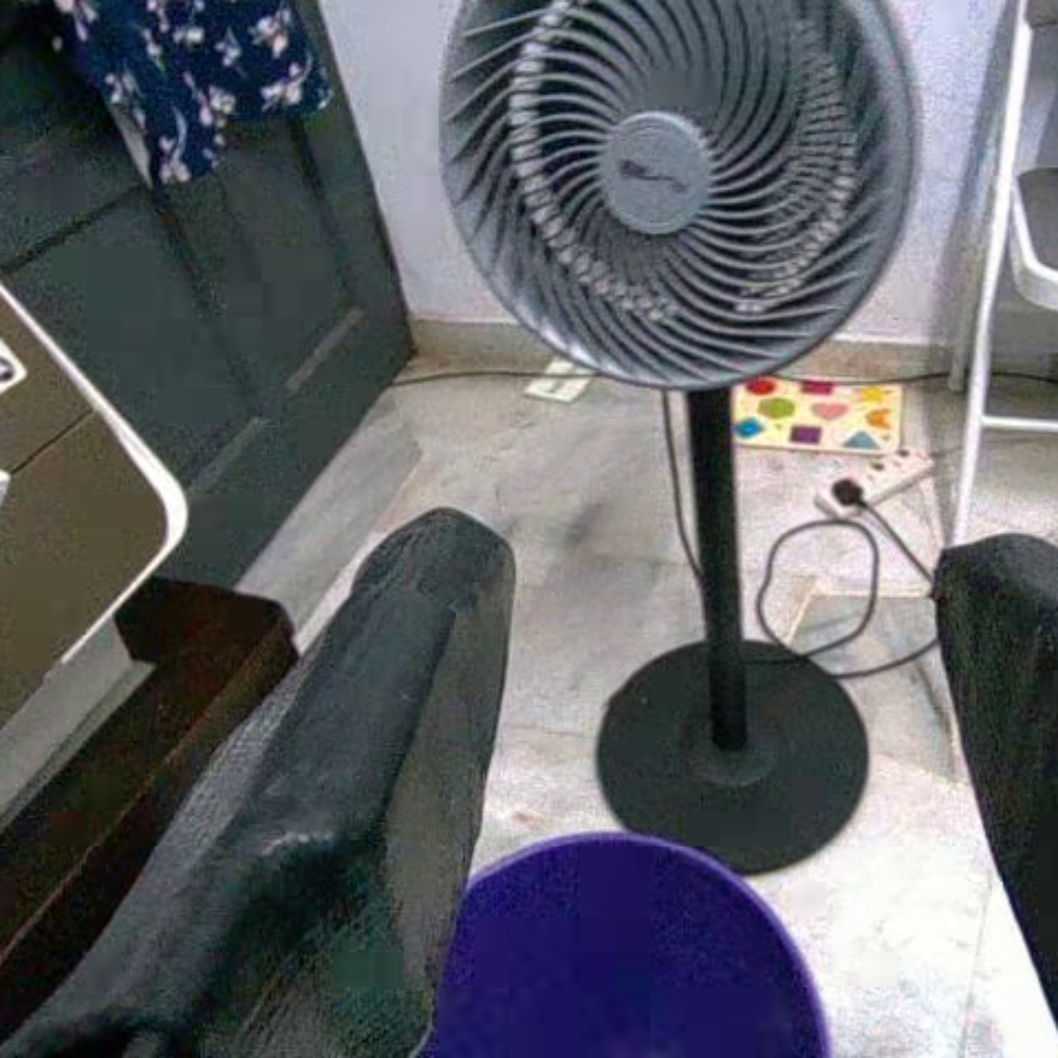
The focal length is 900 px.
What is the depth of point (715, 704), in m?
0.912
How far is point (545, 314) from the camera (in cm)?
53.3
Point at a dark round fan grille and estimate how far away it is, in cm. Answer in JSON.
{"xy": [677, 175], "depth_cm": 46.1}
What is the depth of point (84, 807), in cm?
51.6
